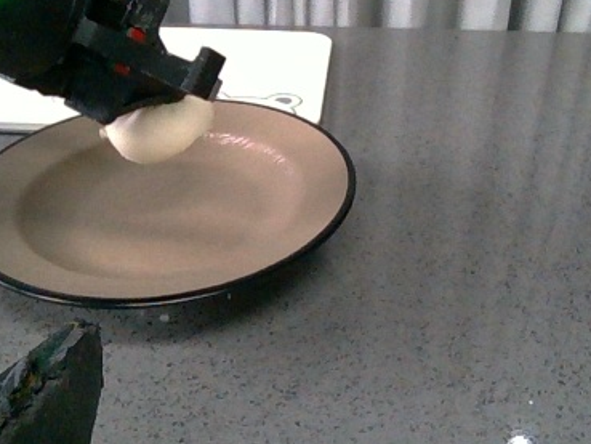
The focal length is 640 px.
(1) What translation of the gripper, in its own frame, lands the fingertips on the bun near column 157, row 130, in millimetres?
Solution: left 75, down 57, forward 205
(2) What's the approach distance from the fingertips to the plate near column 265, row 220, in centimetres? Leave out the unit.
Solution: 25
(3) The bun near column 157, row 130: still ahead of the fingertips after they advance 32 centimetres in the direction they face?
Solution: No
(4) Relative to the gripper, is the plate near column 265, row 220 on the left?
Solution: Yes
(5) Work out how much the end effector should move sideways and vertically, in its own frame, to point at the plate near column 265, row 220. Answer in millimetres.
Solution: left 27, down 133
